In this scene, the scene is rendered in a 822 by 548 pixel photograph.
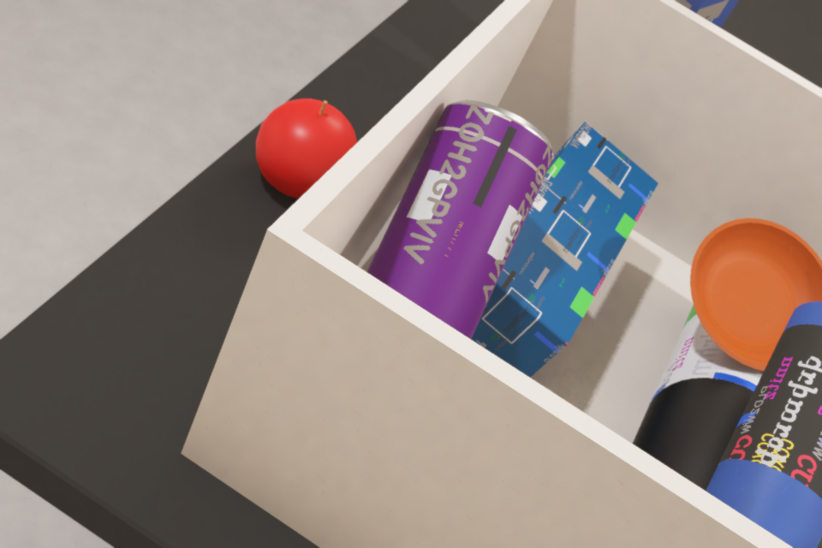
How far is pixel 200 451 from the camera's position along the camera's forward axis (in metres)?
0.588

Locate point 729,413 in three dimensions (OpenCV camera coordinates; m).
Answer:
(0.176, 0.077, 0.632)

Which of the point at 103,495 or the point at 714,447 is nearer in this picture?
the point at 103,495

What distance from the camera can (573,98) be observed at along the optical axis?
2.725ft

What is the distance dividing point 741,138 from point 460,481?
39.2 centimetres

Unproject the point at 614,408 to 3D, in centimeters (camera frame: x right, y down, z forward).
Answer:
(13.0, 8.6, 72.9)

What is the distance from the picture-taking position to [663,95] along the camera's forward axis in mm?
799

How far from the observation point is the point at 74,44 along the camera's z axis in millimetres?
2021

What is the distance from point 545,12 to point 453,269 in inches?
11.25

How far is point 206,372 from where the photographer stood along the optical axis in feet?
2.091

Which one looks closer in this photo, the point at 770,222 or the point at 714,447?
the point at 714,447

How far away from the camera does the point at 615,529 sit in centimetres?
48.9

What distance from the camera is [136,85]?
2007 mm

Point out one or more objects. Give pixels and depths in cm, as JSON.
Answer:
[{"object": "box", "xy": [563, 250], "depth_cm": 69.6}]

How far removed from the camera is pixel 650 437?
0.635 m

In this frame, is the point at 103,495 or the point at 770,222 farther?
the point at 770,222

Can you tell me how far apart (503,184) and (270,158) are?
0.189 meters
